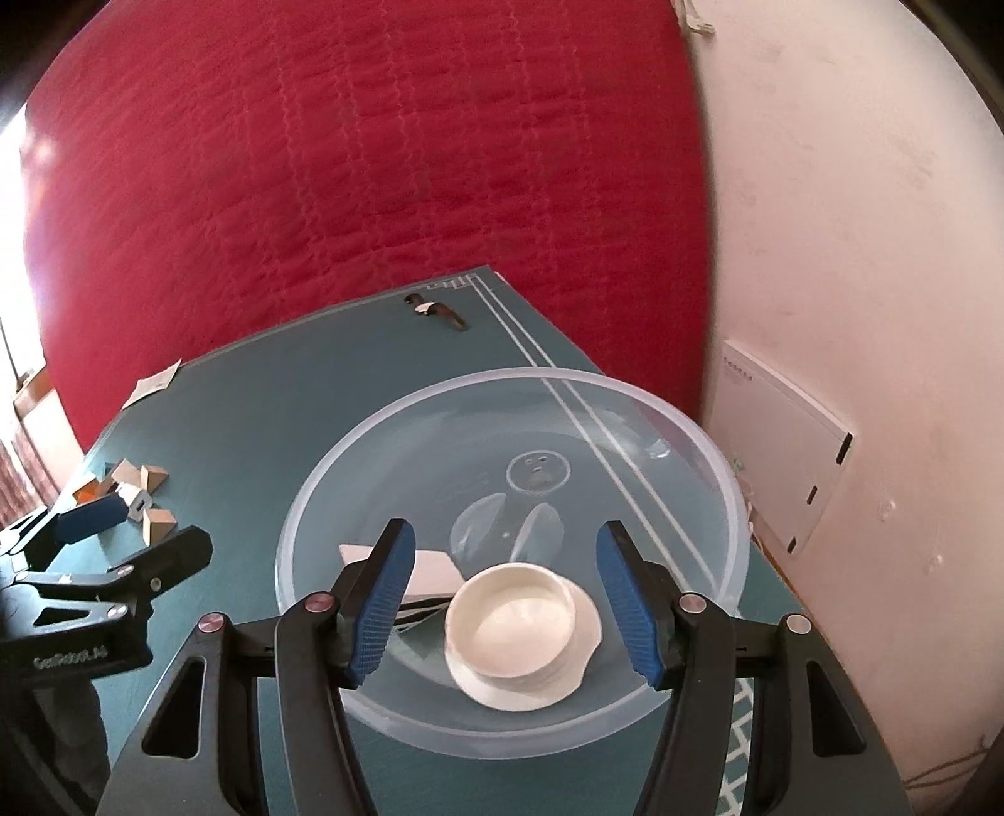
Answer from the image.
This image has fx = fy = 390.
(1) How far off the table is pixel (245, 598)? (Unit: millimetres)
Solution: 0
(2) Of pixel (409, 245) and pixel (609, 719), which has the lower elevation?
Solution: pixel (609, 719)
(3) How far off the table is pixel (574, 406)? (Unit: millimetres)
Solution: 18
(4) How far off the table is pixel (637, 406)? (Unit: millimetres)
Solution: 30
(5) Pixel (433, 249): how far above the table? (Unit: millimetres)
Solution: 51
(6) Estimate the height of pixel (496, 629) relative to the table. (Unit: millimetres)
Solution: 25
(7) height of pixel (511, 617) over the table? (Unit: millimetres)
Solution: 24
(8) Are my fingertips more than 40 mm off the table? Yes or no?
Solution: Yes
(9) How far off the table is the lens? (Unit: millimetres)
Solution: 165
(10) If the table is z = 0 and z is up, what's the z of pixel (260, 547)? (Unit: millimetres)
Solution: 0
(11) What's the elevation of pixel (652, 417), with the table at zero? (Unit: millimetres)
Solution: 29
